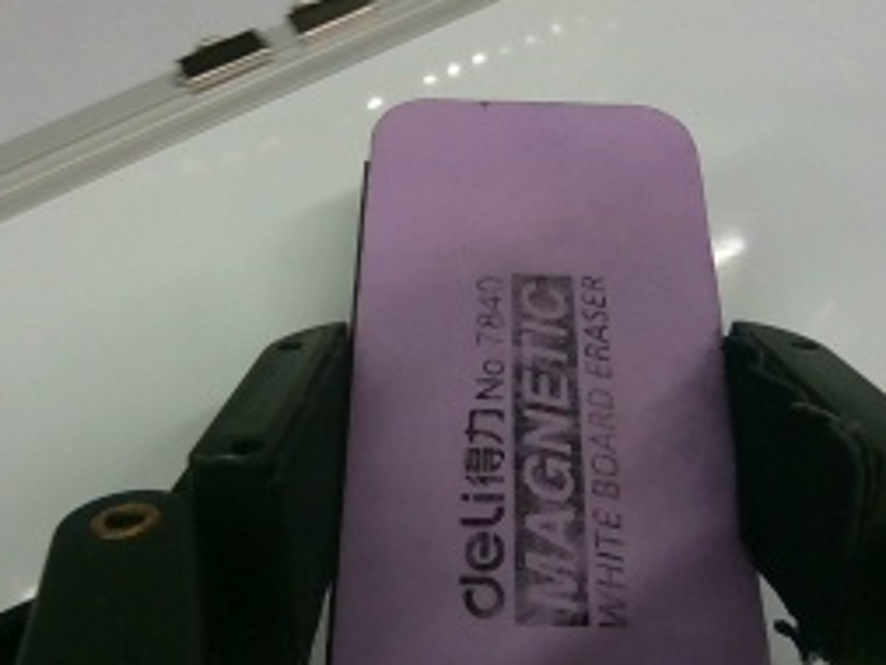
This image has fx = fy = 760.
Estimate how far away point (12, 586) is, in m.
0.122
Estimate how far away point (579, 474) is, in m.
0.086
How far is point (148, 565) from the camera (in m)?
0.060
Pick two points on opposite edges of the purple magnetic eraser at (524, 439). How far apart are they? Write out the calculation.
Real size ≈ 4.4 cm
Opposite edges: (351, 439), (730, 439)
Size in the image = 730 - 351 = 379 px
